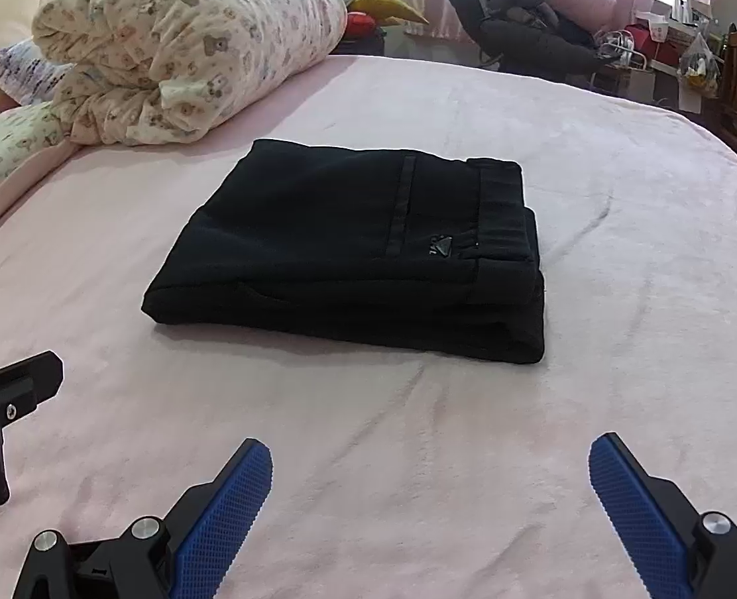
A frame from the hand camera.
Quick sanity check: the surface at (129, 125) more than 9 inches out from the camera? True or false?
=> True
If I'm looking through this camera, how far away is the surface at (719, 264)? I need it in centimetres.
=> 36.5 centimetres
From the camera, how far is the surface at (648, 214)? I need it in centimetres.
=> 43.8 centimetres
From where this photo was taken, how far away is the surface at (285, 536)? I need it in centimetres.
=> 19.2 centimetres
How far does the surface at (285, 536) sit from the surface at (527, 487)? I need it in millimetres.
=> 141 millimetres
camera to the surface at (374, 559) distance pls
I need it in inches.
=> 7.2 inches
